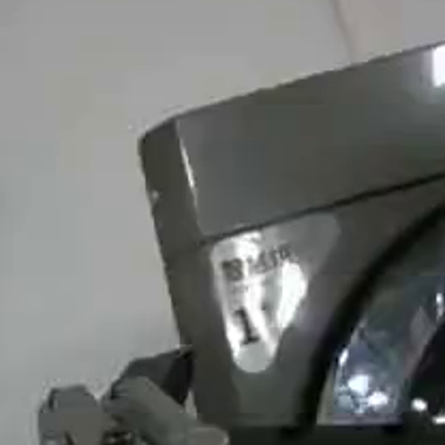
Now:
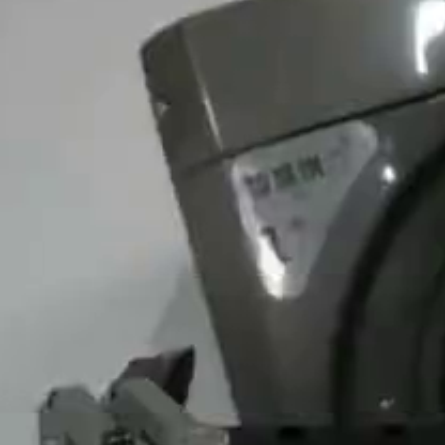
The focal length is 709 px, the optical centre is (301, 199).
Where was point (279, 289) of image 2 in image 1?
[248, 369]
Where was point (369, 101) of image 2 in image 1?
[342, 192]
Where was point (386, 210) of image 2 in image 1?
[345, 297]
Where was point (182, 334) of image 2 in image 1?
hidden
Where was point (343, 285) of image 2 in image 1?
[305, 363]
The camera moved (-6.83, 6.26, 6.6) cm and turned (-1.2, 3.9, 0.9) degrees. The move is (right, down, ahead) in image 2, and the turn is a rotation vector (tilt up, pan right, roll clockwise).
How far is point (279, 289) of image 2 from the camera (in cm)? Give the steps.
Match in image 1: (248, 369)
Lens distortion: small
With the camera's turn undone = (248, 369) rotated by (1.2, -3.9, -0.9) degrees = (202, 356)
Disparity in x = 202 - 279 = -77 px
Pixels from centre = 202 - 301 = -99 px
Depth = (focal length * move right - pixels from centre * move ahead) / disparity = (709 * (-6.83) - (-99) * 6.6) / (-77) = (-4842.47 - (-653.4)) / (-77) = -4189.07 / (-77) = 54.4 cm
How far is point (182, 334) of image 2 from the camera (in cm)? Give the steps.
Match in image 1: hidden, so can't triangulate
Depth ~ 120.8 cm
